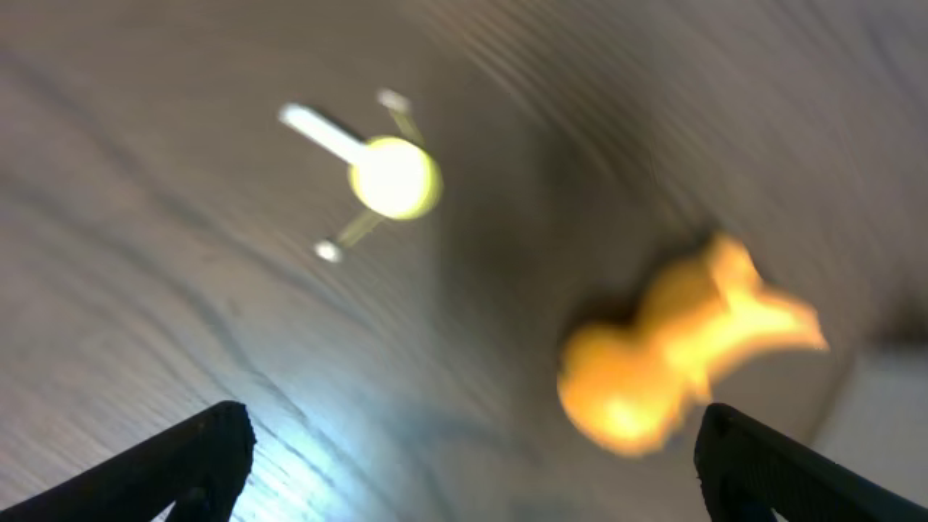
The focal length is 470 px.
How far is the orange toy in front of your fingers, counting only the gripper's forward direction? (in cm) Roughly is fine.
14 cm.
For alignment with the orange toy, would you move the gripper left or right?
Right.
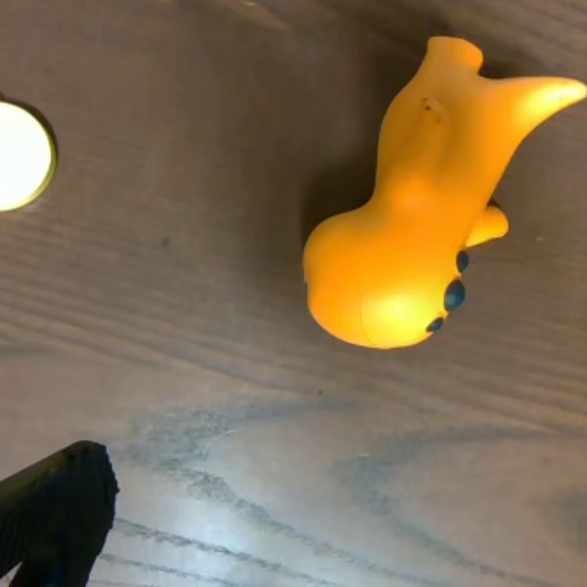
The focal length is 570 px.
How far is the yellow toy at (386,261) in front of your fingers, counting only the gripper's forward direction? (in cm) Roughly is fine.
13 cm.
